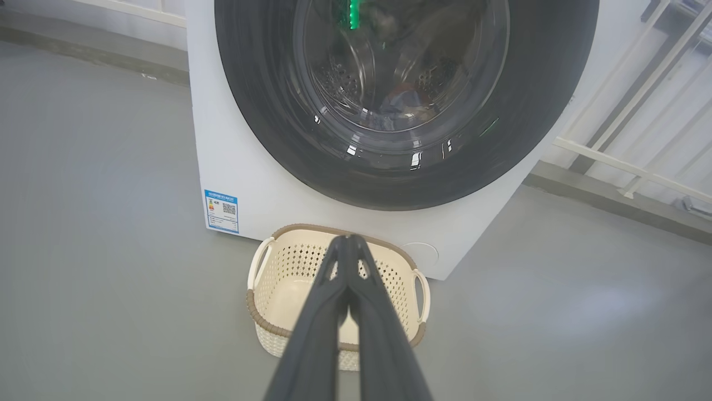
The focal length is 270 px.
**Question:** Please compute the straight-line distance between pixel x=597, y=362 and pixel x=275, y=248.
1. 142.1 centimeters
2. 79.1 centimeters
**Answer:** 2

**Question:** Please compute the straight-line distance between pixel x=648, y=249 and pixel x=406, y=177.
1. 141.1 centimeters
2. 14.5 centimeters
3. 66.2 centimeters
4. 31.0 centimeters
**Answer:** 1

**Question:** Please compute the straight-line distance between pixel x=530, y=27 and pixel x=147, y=301.
1. 48.1 centimeters
2. 72.2 centimeters
**Answer:** 2

**Question:** From the camera, how far is pixel x=72, y=323?
1. 40.4 centimeters
2. 84.7 centimeters
3. 177.5 centimeters
4. 19.3 centimeters
**Answer:** 1

